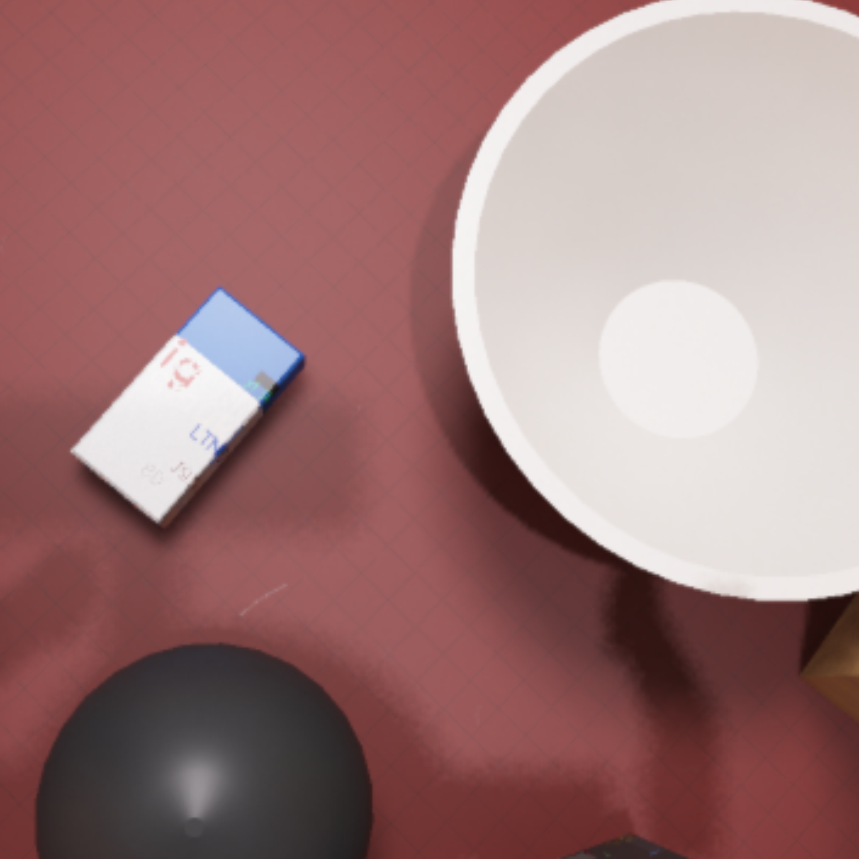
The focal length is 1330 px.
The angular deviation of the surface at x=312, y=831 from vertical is 52 degrees.
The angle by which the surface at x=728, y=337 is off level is 0 degrees.
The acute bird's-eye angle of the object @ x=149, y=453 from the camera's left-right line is 51 degrees.
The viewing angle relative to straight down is 12 degrees.
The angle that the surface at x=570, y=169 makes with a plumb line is 32 degrees.
